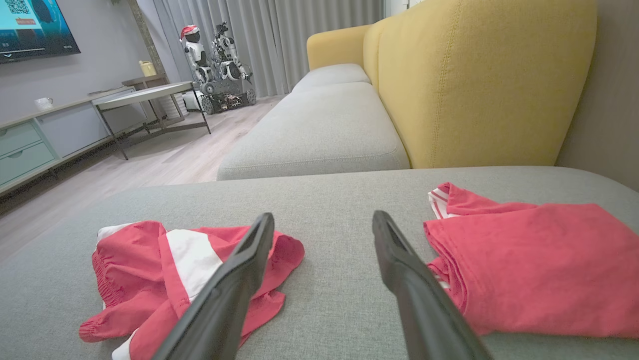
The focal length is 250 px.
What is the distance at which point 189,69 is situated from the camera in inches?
140.86

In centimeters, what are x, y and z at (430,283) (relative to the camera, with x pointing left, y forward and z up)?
(-3.2, 7.1, -2.4)

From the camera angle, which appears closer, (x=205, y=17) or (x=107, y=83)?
(x=107, y=83)

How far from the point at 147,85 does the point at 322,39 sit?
1936 mm

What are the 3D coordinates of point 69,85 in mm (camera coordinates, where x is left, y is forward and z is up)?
(2270, 2107, 1031)

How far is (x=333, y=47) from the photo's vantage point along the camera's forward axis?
2.591 m

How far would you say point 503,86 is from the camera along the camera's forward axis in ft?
1.529

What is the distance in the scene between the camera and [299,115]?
3.063ft

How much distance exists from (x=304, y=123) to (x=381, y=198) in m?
0.549

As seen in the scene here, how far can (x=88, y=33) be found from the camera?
2.283 metres

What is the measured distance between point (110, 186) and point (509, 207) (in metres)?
2.097

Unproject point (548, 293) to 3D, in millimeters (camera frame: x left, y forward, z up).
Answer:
(-189, 196, -78)

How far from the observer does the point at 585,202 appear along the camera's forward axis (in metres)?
0.326

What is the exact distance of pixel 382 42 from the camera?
121.6cm

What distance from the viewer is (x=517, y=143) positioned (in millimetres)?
525

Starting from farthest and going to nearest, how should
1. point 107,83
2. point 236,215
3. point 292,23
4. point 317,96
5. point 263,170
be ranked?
point 292,23
point 107,83
point 317,96
point 263,170
point 236,215

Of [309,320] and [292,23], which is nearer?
[309,320]

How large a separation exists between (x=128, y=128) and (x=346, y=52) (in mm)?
2339

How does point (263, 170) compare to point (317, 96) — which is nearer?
point (263, 170)

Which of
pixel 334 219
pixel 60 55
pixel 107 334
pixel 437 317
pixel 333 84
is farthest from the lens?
pixel 60 55

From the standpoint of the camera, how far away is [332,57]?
2.649 m

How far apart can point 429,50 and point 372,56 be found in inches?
52.57

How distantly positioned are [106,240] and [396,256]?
13.35 inches
